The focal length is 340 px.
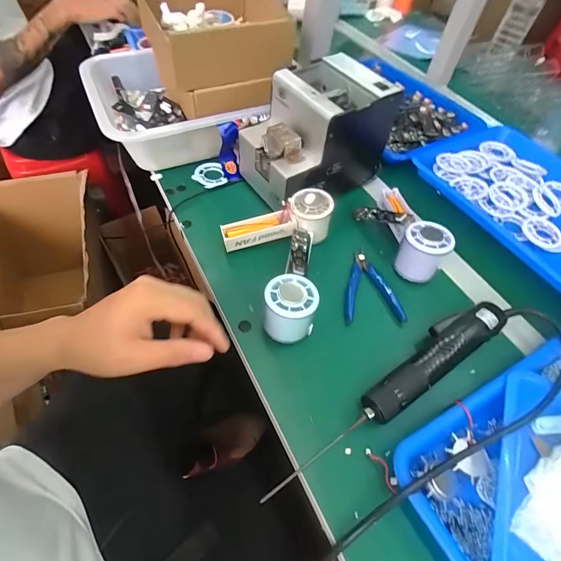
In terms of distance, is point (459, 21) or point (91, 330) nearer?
point (91, 330)

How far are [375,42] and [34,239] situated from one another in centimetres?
123.3

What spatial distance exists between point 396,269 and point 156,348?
1.076ft

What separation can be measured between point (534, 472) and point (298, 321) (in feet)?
0.84

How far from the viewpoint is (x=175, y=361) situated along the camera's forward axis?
289mm

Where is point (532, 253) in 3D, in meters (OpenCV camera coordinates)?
(0.360, -0.037, 0.507)

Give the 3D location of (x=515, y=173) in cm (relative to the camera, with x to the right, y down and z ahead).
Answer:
(40.2, -18.3, 61.1)

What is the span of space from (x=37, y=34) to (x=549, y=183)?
1.08 metres

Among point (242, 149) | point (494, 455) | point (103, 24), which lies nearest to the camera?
point (494, 455)

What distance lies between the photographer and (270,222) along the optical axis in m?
0.45

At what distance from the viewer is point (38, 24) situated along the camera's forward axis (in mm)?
742

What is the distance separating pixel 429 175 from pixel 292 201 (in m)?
0.29

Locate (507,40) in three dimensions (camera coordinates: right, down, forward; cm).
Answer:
(51.9, -55.1, 82.7)

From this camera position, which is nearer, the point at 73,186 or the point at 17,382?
the point at 17,382

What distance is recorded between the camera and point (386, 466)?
0.32 m

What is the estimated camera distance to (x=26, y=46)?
2.483 feet

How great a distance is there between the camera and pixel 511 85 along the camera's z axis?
0.73 m

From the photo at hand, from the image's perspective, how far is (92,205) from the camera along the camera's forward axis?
1477 mm

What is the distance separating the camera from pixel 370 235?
51.0 cm

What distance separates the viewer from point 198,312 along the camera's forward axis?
0.30 meters

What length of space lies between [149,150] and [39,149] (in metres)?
0.75

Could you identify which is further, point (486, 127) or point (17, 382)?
point (486, 127)

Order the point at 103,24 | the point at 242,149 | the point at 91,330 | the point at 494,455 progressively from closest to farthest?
the point at 91,330, the point at 494,455, the point at 242,149, the point at 103,24
